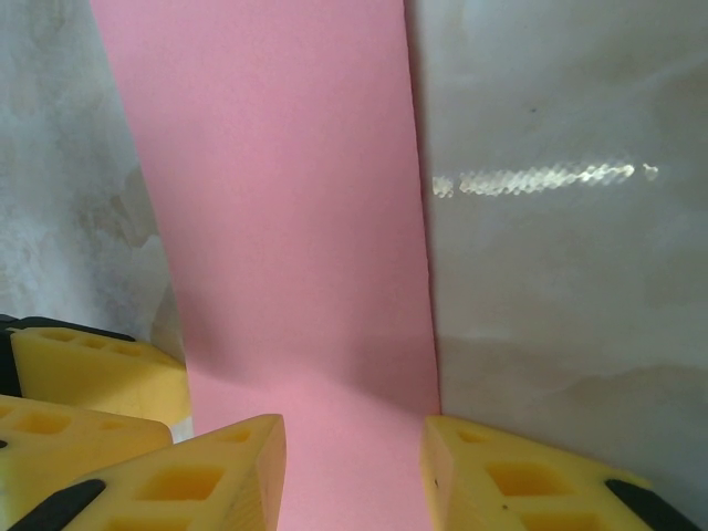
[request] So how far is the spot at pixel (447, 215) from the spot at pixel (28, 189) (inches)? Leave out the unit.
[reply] 9
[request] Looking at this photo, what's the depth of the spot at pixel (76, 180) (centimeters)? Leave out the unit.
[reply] 18
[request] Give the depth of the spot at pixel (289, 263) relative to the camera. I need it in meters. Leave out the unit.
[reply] 0.11
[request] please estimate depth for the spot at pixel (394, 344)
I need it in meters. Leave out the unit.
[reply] 0.09
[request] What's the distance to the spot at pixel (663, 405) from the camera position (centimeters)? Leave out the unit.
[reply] 6
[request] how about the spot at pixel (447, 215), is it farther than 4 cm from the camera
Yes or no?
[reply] yes
